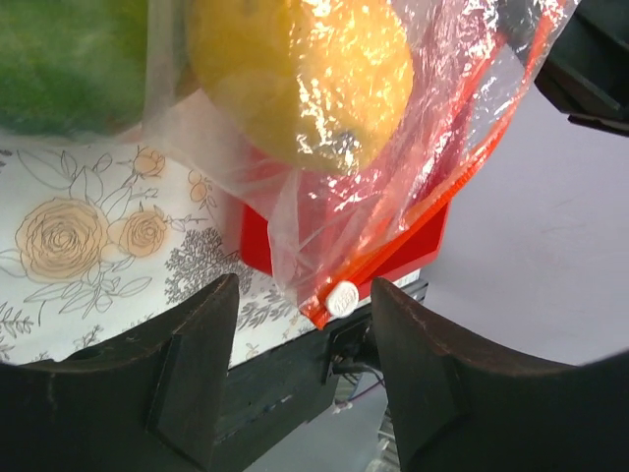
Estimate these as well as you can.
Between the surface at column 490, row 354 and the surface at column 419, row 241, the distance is 395 mm.
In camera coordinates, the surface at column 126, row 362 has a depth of 66 mm.
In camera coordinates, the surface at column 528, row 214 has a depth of 668 mm.
